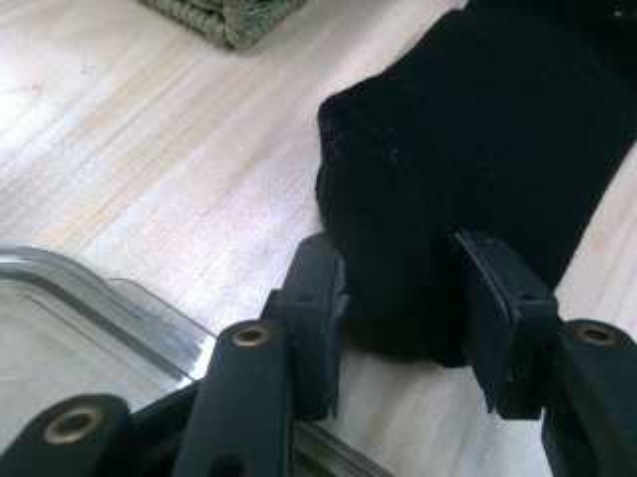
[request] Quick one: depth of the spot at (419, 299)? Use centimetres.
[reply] It's 8.5cm away.
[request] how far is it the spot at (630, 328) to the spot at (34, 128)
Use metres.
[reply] It comes to 0.178m.
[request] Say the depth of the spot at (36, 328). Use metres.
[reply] That's 0.101m.
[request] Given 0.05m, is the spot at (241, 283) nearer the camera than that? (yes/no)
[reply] No
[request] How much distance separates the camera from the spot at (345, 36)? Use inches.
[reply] 6.3in from the camera.
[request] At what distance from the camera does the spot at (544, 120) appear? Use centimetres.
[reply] Maybe 13.0cm.
